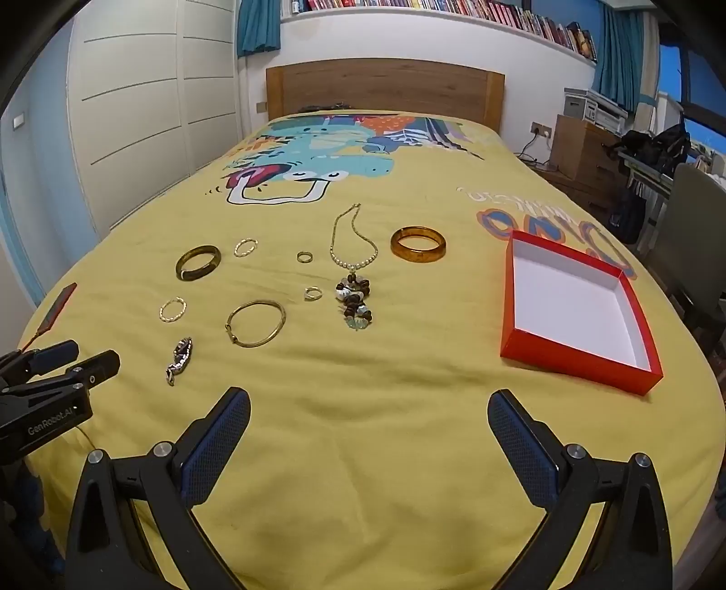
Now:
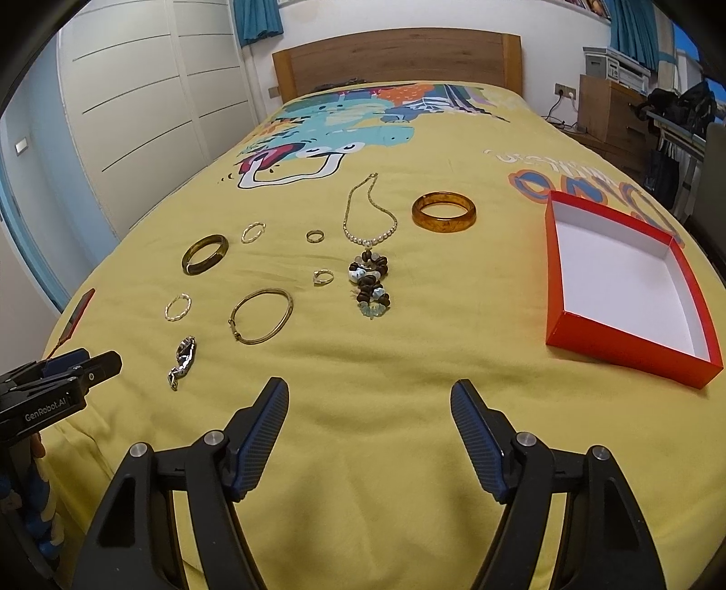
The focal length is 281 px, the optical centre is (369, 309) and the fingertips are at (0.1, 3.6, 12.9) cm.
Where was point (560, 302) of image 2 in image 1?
[512, 322]
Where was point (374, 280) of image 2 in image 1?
[358, 299]
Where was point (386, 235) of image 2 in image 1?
[368, 261]
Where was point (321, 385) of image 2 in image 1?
[314, 382]
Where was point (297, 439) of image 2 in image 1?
[295, 425]
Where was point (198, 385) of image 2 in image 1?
[196, 381]
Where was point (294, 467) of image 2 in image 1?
[293, 448]
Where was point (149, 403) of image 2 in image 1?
[145, 396]
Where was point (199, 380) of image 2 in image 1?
[197, 376]
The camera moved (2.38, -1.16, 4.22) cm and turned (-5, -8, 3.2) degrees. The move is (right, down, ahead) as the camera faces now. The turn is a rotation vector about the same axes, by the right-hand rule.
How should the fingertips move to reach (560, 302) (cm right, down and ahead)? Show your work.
Match in image 1: (512, 322)
Lens distortion: too large to triangulate
Depth by eye ≈ 16.5 cm
Right of the camera ≈ 13.5 cm
Down from the camera ≈ -0.5 cm
Offset = (right, down, depth) - fingertips = (13.5, -0.5, 16.5) - (0.1, 3.6, 12.9) = (13.4, -4.1, 3.6) cm
Between the fingers? no
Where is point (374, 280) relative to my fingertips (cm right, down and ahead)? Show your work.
Match in image 1: (358, 299)
Lens distortion: small
Without the rotation = (358, 299) rotated by (5, 8, -3.2) degrees = (396, 274)
Shift in x = 396 - 374 = 22 px
Pixels from centre = 396 - 369 = 27 px
Depth = (focal length · move right - pixels from centre · move ahead) / shift = (281 · 2.38 - 27 · 4.22) / 22 = (668.78 - 113.94) / 22 = 554.84 / 22 = 25.2 cm
Right of the camera = (x - centre x) · depth / focal length = (374 - 369) · 25.2 / 281 = 0.4 cm
Down from the camera = (y - centre y) · depth / focal length = (280 - 309) · 25.2 / 281 = -2.6 cm
Offset = (right, down, depth) - fingertips = (0.4, -2.6, 25.2) - (0.1, 3.6, 12.9) = (0.3, -6.2, 12.3) cm
Between the fingers? no
